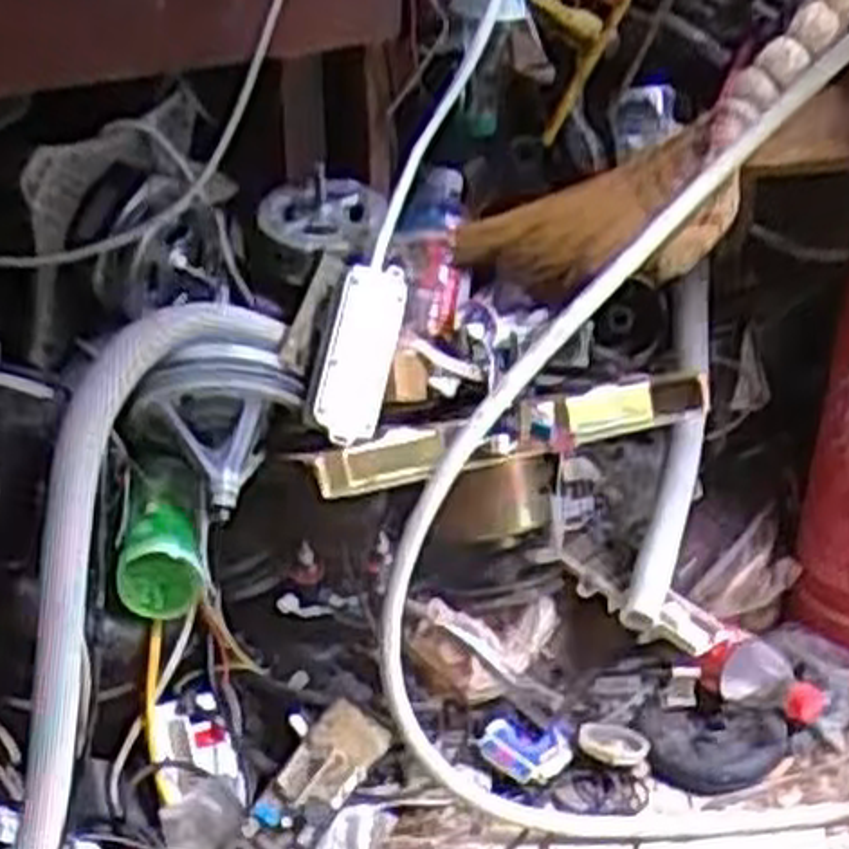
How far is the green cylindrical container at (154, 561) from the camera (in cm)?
110.2
